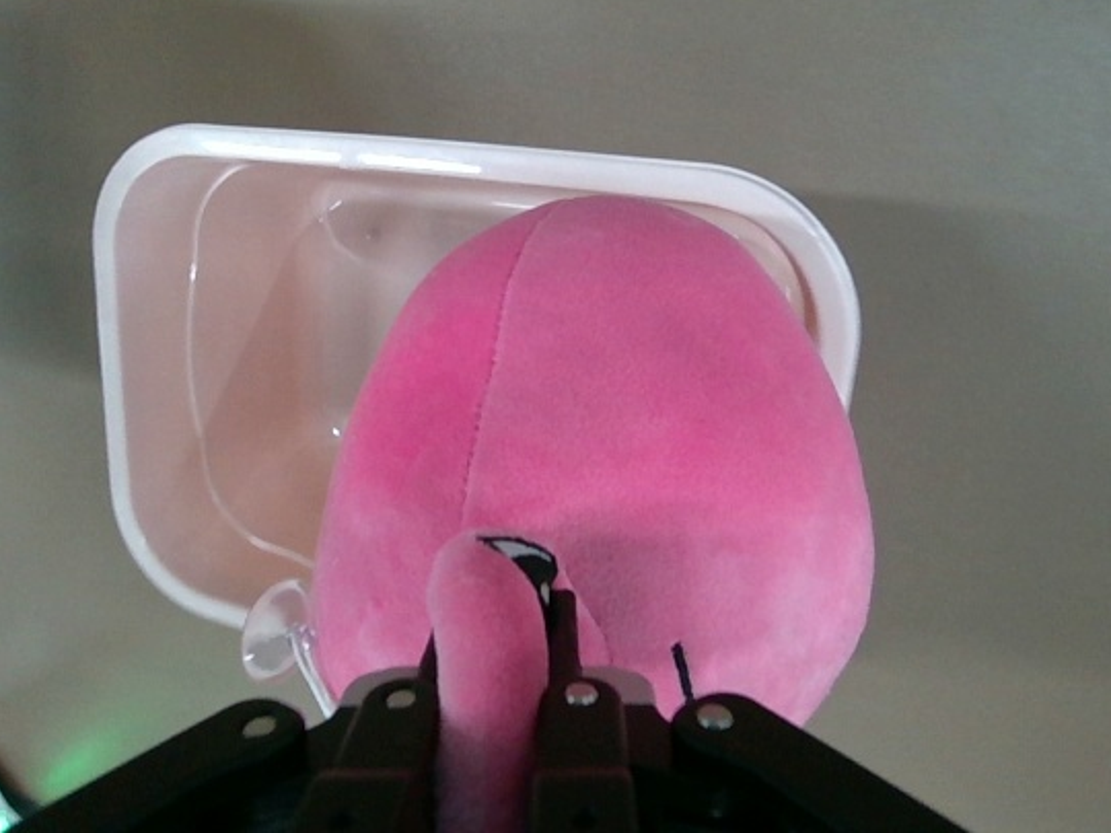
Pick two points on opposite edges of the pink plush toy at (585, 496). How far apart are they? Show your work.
True span ~ 13.5 cm
Edges: (315, 597), (838, 402)
Apparent span = sqrt((838 - 315)**2 + (597 - 402)**2) = 558 px
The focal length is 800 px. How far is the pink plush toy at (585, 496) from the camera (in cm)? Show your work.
Distance from the camera = focal length * true span / apparent span = 800 * 13.5 / 558 = 19.4 cm
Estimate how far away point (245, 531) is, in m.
0.441
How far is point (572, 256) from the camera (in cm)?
20.6
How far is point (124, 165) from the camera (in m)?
0.343
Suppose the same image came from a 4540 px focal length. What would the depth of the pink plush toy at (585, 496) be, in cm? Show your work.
Distance from the camera = focal length * true span / apparent span = 4540 * 13.5 / 558 = 109.8 cm
